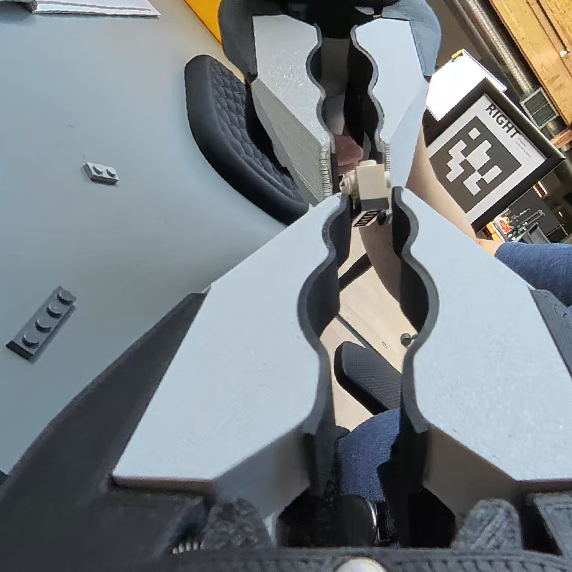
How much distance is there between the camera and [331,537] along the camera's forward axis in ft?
0.869

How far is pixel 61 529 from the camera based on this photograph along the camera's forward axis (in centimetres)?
6.8

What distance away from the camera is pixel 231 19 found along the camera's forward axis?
19.9 centimetres

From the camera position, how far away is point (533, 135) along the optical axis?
91.6 cm

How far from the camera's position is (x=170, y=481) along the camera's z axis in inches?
2.78

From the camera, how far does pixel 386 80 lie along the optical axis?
0.177 m

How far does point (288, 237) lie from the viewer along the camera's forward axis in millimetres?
112

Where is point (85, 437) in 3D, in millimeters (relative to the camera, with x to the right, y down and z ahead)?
(-26, 20, 78)

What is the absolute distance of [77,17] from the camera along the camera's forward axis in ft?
1.160

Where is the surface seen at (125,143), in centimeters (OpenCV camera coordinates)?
(-8.8, -8.5, 30.7)

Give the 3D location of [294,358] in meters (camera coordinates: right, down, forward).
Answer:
(0.003, 0.011, 0.084)

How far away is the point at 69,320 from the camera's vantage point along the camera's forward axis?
206mm
